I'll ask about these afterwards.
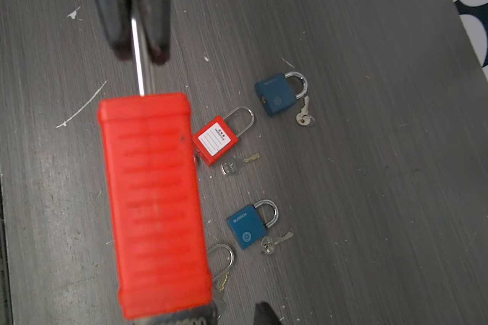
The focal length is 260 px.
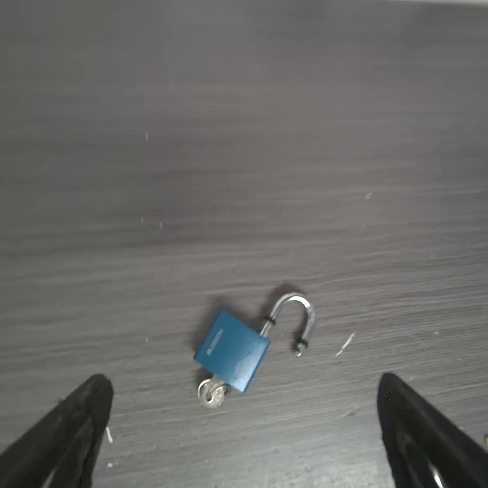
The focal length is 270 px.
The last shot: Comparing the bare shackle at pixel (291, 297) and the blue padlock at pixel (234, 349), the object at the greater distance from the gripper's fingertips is the bare shackle.
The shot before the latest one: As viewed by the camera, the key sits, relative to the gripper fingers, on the right.
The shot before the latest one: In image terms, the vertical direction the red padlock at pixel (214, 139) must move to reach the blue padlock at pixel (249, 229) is down.
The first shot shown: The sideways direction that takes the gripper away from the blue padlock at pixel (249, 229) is left.
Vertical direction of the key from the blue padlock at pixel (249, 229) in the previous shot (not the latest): up
